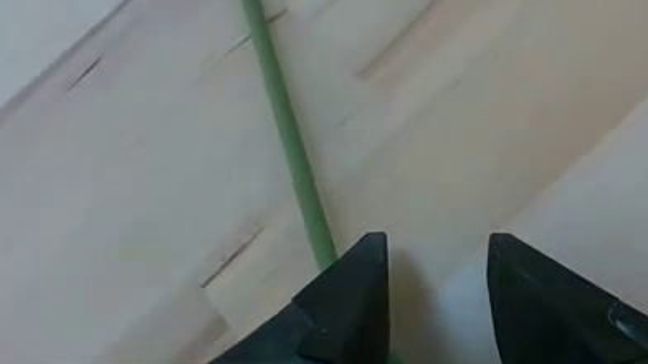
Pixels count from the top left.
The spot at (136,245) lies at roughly 14.4 centimetres from the camera.
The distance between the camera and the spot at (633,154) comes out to 10.7 centimetres.
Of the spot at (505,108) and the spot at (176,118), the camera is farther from the spot at (176,118).
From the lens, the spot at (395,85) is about 13.2 centimetres away.
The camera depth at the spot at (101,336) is 13.9 centimetres.
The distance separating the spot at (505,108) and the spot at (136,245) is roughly 9.9 centimetres.
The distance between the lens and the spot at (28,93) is 17.6 centimetres.
